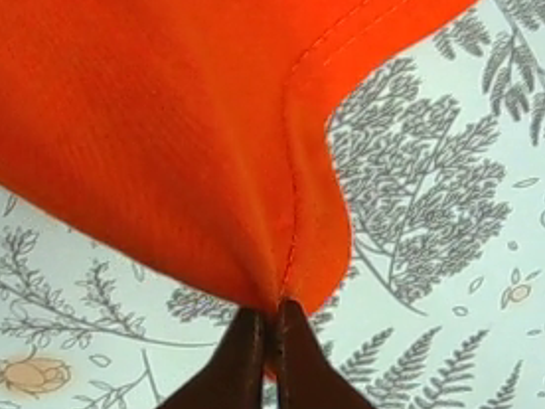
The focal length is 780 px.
Q: Quick check: how far is the spot at (76,281) from the spot at (407,50), in inches? Leave out the unit.
A: 4
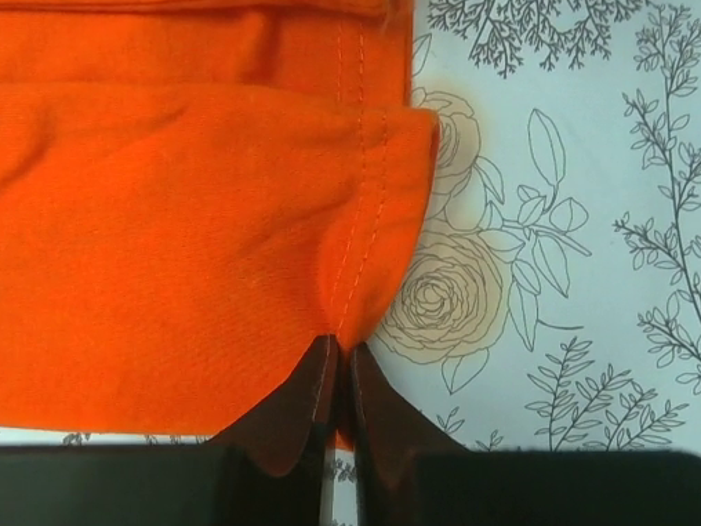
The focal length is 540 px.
Q: Quick check: how far is the spot at (501,236) from the spot at (17,315), in inches? Leave out the unit.
A: 6
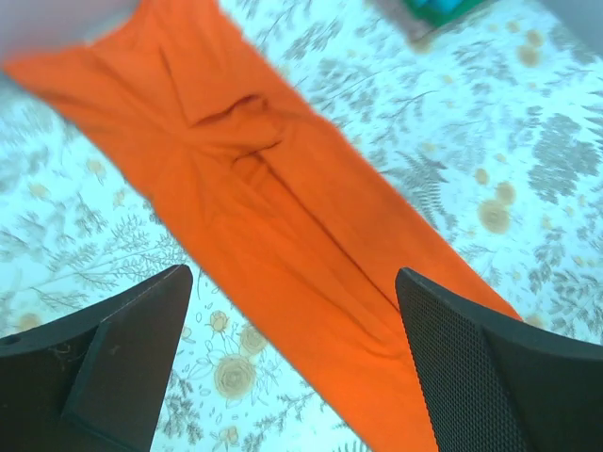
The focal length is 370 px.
Q: Quick check: how far is the spot at (509,422) from the spot at (362,130), in inches? Leave out the unit.
A: 17
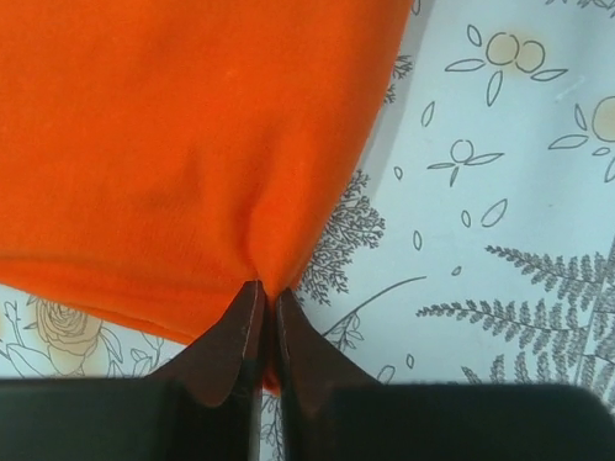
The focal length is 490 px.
Q: Quick check: how far is the spot at (317,12) from the spot at (218,162), in inches? Leave out the unit.
A: 2
